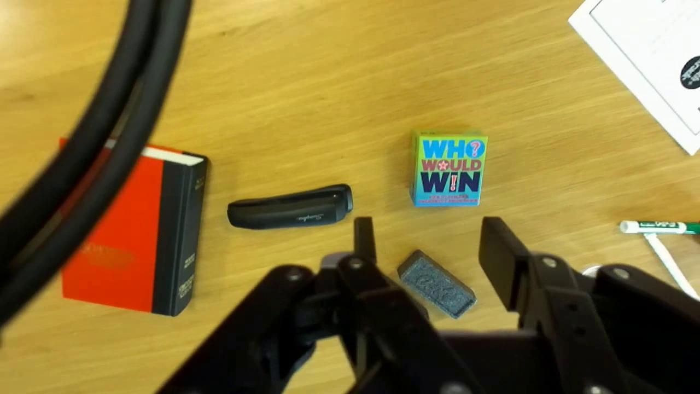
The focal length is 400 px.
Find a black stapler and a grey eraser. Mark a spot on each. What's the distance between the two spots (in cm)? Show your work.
Black stapler: pixel (290, 207), depth ≈ 53.6 cm
Grey eraser: pixel (437, 284), depth ≈ 62.0 cm
Difference in the image plane ≈ 24.6 cm
Depth difference = 62.0 − 53.6 = 8.4 cm
Distance = √(difference in the image plane² + depth difference²) = √(24.6² + 8.4²) = 26.0 cm
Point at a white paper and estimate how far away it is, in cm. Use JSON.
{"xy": [651, 60], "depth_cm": 52.6}
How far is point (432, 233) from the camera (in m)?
0.611
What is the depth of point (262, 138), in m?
0.542
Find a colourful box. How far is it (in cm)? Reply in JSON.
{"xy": [449, 169], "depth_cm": 51.4}
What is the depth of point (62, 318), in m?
0.635
